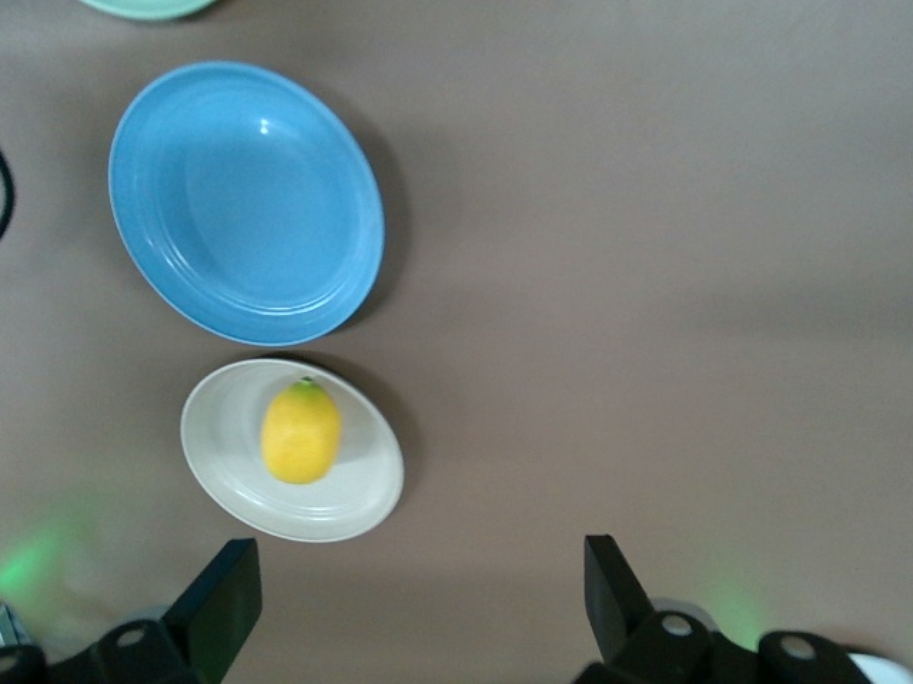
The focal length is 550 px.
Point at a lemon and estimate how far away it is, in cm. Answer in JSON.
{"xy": [301, 432], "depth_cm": 41.9}
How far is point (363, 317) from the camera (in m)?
0.433
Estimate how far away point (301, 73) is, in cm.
35.9
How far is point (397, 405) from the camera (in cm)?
46.6
